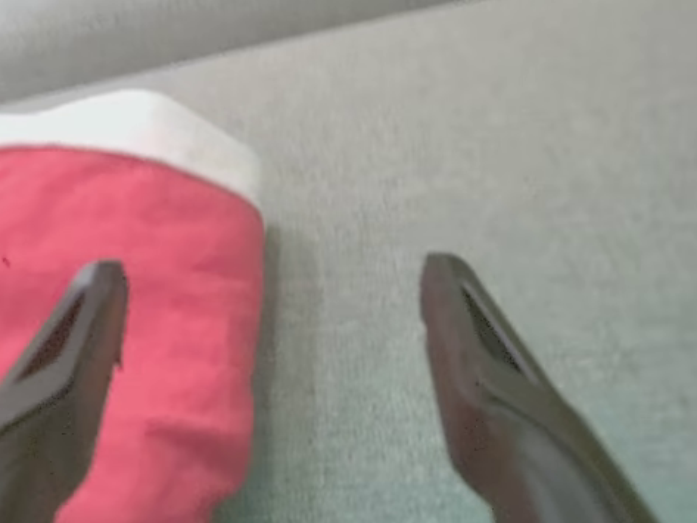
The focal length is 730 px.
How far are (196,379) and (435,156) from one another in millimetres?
116

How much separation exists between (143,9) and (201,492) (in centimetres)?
42.4

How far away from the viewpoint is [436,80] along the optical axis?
268mm

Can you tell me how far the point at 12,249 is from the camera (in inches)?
6.14

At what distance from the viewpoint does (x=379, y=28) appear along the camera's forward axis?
1.028 feet

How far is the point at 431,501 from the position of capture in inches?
5.92

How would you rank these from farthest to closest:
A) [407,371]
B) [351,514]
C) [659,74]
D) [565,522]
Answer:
1. [659,74]
2. [407,371]
3. [351,514]
4. [565,522]

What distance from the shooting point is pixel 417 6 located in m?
0.481

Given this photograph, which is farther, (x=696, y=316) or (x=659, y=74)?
(x=659, y=74)

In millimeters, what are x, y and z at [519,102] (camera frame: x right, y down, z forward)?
(56, -53, 247)

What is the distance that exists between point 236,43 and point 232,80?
0.203 metres

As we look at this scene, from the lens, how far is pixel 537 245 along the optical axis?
0.195 m

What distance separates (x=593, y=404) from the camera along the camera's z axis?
0.161m

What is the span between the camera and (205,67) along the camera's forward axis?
1.032 ft

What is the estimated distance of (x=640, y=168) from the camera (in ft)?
0.694

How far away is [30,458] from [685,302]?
152 mm

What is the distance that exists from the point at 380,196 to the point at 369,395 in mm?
70

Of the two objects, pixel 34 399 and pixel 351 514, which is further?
pixel 351 514

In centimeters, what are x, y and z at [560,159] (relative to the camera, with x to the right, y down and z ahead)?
(6.1, -3.0, 22.0)

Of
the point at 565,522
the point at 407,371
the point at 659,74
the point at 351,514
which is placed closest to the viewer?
the point at 565,522

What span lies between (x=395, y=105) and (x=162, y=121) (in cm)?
10.2

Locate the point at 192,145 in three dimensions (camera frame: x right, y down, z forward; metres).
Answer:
(-0.039, -0.029, 0.179)
